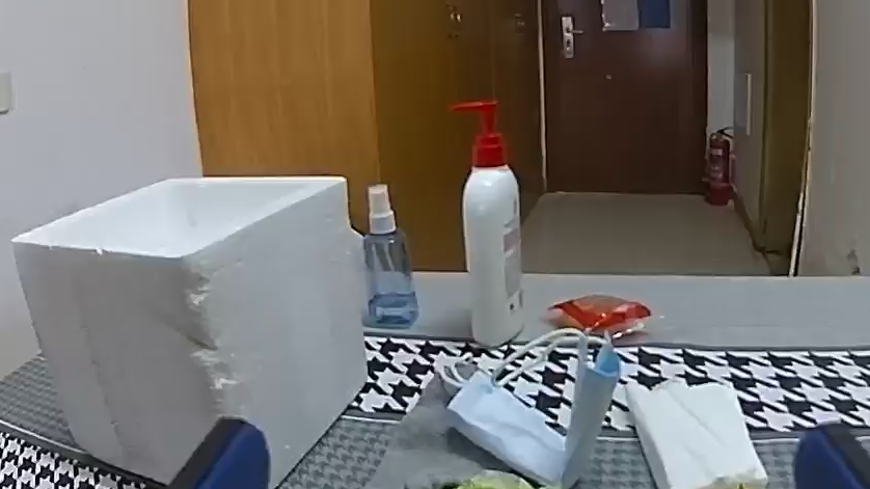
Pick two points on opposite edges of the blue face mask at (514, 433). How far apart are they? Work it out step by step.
Actual size ~ 8.1 cm
Endpoints: (457, 393), (563, 468)
Apparent size = sqrt((563 - 457)**2 + (468 - 393)**2) = 130 px
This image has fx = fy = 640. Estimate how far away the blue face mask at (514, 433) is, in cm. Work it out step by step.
Depth = focal length * actual size / apparent size = 640 * 8.1 / 130 = 39.9 cm
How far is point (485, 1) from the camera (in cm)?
260.5
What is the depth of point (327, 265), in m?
0.413
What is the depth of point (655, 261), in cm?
291.3
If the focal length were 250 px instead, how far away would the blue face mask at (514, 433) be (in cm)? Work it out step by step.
Depth = focal length * actual size / apparent size = 250 * 8.1 / 130 = 15.6 cm
